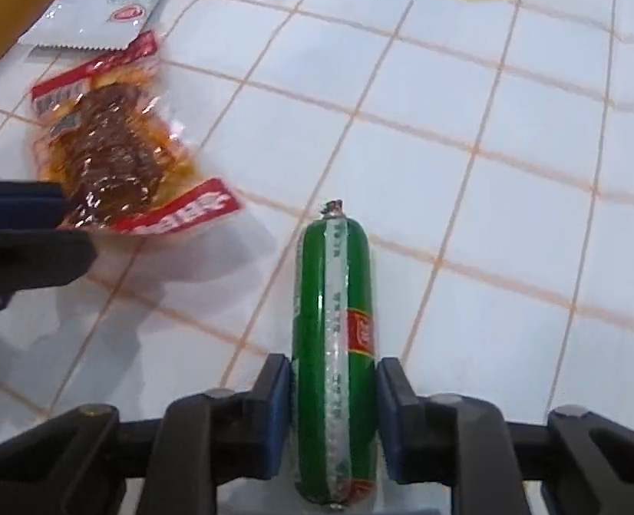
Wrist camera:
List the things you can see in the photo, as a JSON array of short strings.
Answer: ["green wrapped sausage", "clear and red food packet with brown contents", "white packet", "black gripper fingers", "white surface with orange grid lines"]
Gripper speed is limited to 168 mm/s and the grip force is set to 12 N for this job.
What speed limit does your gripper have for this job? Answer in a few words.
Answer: 168 mm/s
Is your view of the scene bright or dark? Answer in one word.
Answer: Bright
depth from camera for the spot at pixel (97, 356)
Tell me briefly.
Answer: I'd say 17.5 cm.
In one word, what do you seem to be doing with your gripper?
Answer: Grasping
